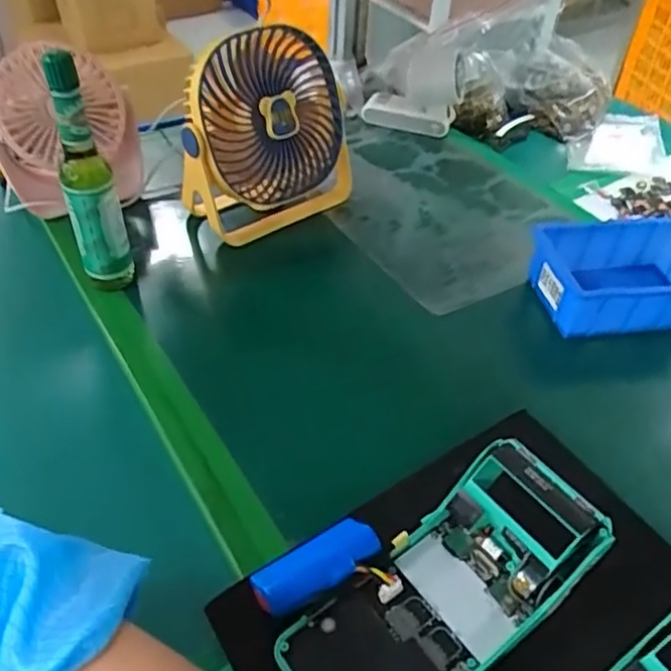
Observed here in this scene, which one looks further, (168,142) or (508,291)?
(168,142)

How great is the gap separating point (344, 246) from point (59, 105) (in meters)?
0.267

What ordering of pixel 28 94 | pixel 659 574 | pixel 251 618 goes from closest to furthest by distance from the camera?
pixel 251 618
pixel 659 574
pixel 28 94

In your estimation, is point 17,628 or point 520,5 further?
point 520,5

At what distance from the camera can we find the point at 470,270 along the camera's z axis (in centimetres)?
58.5

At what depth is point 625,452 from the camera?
0.471 meters

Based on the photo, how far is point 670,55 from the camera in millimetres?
1935

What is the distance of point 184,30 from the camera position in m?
1.967

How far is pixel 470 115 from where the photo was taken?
76.4 centimetres

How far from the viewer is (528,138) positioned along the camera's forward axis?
0.779 metres

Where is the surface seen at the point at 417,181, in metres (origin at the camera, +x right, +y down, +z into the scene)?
(0.089, -0.167, 0.679)

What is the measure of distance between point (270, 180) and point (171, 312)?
153mm

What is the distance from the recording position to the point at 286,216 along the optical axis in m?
0.614

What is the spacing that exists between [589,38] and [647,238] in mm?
2357

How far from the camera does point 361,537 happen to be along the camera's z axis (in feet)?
1.113

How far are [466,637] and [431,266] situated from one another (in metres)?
0.347

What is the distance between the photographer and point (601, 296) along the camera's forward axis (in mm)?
486

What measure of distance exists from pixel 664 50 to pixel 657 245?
1723 millimetres

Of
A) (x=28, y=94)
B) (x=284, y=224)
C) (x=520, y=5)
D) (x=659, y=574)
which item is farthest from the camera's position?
(x=520, y=5)

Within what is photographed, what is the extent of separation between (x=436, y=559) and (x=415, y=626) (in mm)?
41

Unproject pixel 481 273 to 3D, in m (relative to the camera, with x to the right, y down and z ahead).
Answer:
(0.135, -0.058, 0.580)

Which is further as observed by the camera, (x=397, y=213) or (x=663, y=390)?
(x=397, y=213)

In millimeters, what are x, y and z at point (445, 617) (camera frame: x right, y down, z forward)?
(58, 148, 327)
